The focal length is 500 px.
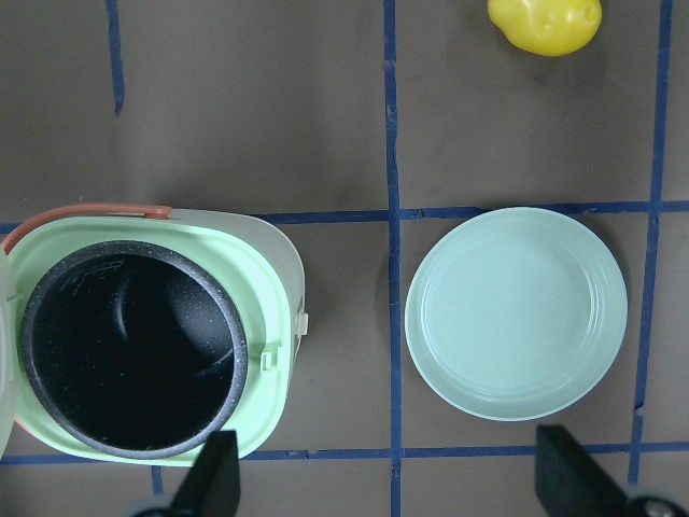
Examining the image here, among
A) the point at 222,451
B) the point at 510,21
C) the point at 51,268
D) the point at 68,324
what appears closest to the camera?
the point at 222,451

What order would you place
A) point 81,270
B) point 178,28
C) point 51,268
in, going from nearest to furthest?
point 51,268, point 81,270, point 178,28

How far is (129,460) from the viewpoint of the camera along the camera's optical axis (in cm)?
31.6

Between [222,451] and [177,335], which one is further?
[177,335]

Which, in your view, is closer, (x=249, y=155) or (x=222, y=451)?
(x=222, y=451)

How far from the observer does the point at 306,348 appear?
19.42 inches

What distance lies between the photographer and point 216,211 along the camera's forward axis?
43.9cm

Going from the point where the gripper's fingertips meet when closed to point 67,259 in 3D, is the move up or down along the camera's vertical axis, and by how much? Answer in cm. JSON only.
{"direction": "up", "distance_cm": 5.7}

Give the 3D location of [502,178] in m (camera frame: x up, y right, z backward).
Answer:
(0.074, 0.143, -0.462)

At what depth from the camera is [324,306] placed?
1.594 feet

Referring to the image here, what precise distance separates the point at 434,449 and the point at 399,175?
0.277 metres

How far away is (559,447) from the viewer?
13.2 centimetres

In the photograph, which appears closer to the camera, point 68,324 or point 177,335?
point 68,324

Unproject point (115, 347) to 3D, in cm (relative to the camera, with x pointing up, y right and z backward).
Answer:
(-7.1, -18.5, -40.0)

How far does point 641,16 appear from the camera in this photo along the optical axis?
0.436 metres

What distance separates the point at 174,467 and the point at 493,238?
395 millimetres

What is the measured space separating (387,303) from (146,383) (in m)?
0.223

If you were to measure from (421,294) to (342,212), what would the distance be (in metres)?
0.106

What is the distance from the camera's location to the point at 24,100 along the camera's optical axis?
18.08 inches

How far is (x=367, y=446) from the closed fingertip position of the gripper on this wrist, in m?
0.373

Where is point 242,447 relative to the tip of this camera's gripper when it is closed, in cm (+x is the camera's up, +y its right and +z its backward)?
(-6.3, -7.8, -16.0)

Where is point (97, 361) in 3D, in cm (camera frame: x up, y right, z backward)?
(-7.6, -18.4, -36.8)

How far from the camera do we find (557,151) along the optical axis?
457mm

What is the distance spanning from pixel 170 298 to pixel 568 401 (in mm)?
380

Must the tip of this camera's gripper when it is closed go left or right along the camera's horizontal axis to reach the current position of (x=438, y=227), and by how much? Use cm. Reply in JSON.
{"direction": "right", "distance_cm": 7.5}

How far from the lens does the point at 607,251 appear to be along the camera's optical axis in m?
0.454

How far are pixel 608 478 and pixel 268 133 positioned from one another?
40.5 centimetres
